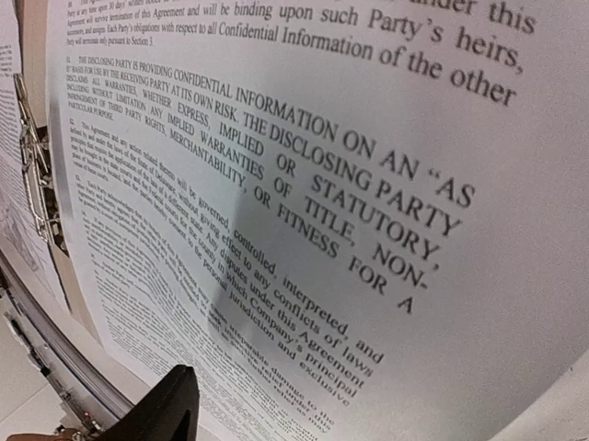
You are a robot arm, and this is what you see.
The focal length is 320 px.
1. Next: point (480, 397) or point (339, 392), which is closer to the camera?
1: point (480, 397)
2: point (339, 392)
1
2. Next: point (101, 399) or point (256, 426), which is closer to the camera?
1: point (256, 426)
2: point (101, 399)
1
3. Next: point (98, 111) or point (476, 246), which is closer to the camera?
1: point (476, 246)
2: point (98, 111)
1
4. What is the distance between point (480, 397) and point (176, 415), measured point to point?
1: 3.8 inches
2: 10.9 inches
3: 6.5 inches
1
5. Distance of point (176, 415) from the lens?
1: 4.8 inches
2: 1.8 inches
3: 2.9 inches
3
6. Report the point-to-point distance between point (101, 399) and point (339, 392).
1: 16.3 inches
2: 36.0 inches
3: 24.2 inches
1
